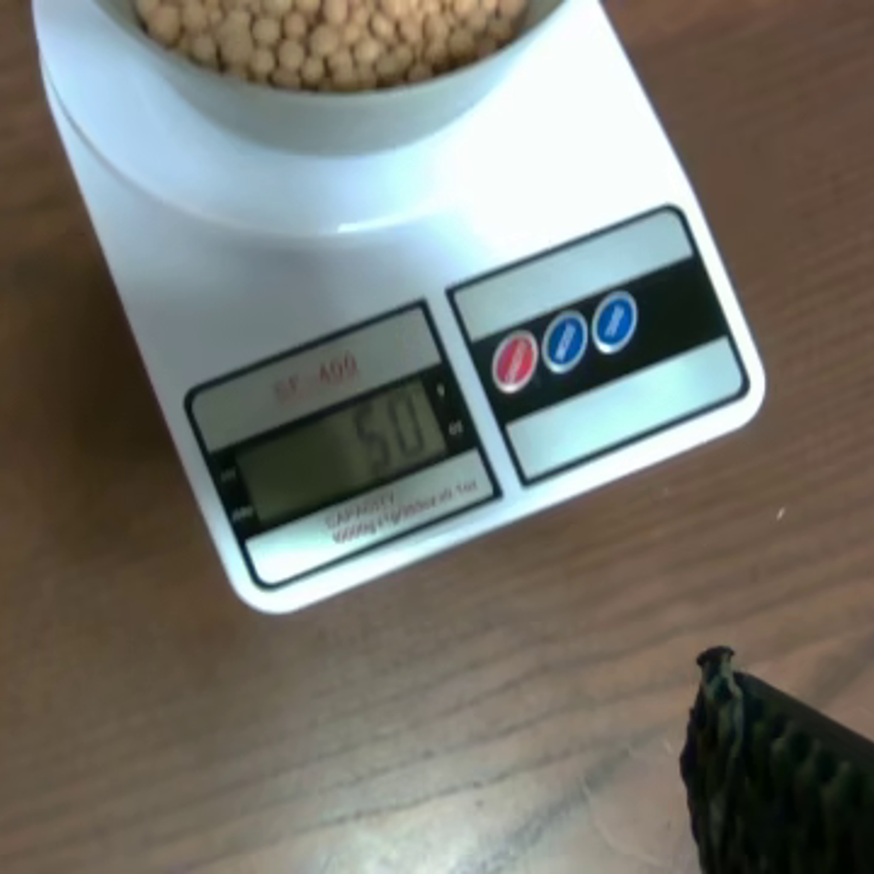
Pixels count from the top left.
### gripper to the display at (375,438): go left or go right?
Right

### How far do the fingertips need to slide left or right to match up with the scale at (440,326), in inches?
1.2 in to the right

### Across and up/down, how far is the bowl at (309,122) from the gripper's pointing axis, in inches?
0.1 in to the left / 2.3 in up

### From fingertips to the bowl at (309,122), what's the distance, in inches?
Approx. 4.9 in

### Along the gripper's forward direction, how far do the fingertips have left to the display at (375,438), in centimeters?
Approx. 11.3 cm

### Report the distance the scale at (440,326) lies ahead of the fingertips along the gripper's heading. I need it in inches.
Approx. 5.0 in

